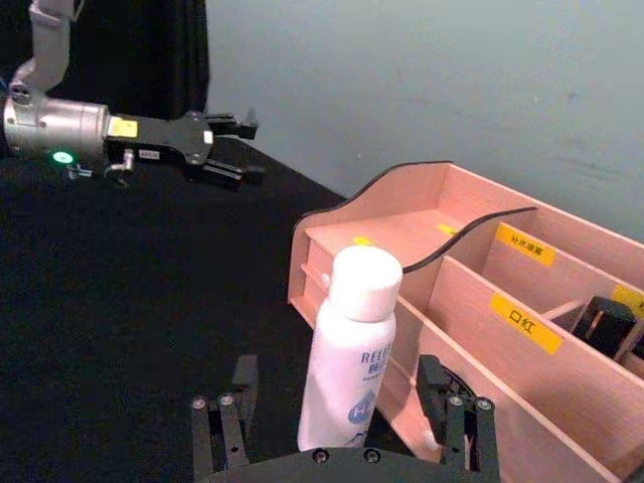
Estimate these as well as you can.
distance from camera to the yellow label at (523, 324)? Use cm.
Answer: About 25.4 cm
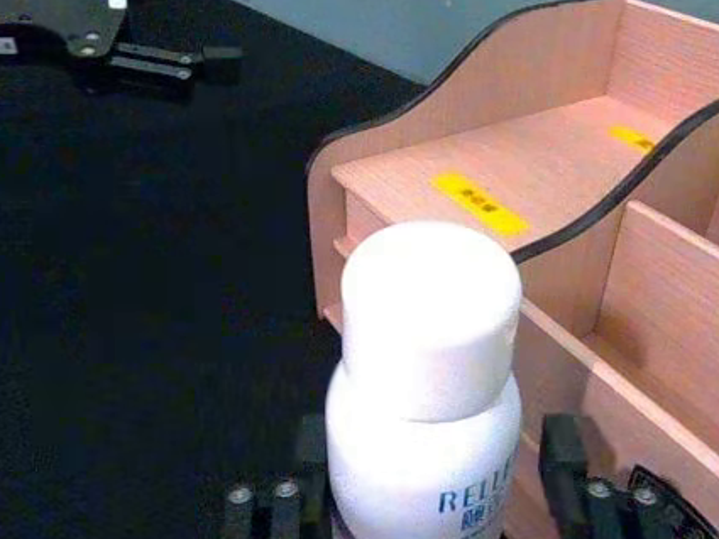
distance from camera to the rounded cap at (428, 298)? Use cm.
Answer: About 12.3 cm
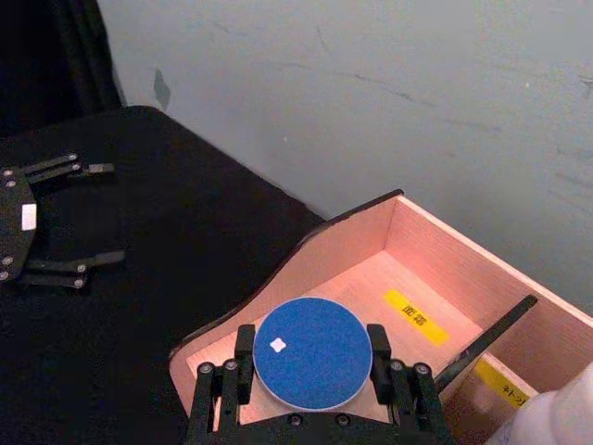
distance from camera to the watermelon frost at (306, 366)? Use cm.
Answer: About 14.4 cm
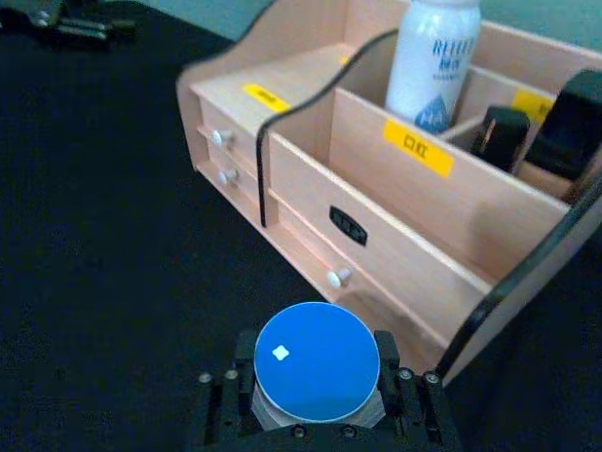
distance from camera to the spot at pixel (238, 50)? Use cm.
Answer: About 32.0 cm
